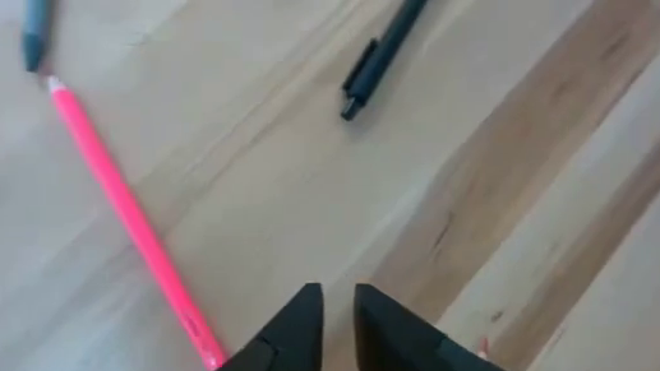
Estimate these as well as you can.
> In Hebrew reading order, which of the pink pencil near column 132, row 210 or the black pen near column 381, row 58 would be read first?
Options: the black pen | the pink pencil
the black pen
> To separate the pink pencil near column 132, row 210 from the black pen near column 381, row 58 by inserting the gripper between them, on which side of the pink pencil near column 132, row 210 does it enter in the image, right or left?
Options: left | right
right
